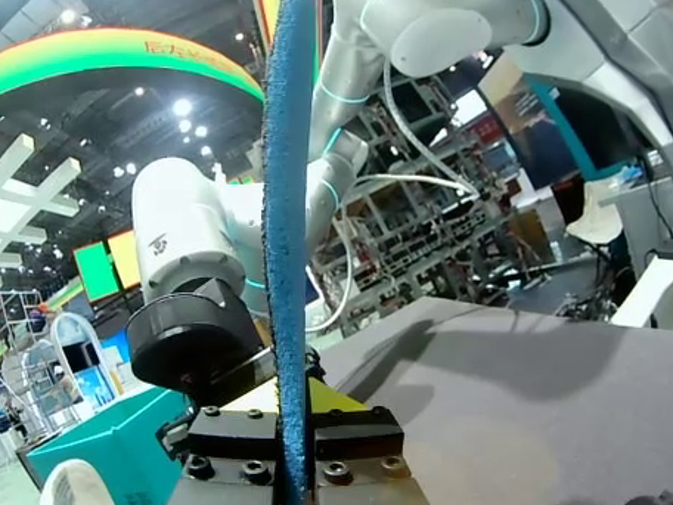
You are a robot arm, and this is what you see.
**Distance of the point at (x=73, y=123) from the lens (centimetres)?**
roughly 361 cm

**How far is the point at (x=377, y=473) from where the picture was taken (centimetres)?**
roughly 6 cm

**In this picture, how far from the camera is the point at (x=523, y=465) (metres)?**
roughly 0.17 m

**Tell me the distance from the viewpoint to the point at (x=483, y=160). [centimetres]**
roughly 250 cm

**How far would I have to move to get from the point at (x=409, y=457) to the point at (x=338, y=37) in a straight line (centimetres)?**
roughly 54 cm

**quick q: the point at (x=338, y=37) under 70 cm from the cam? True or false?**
true

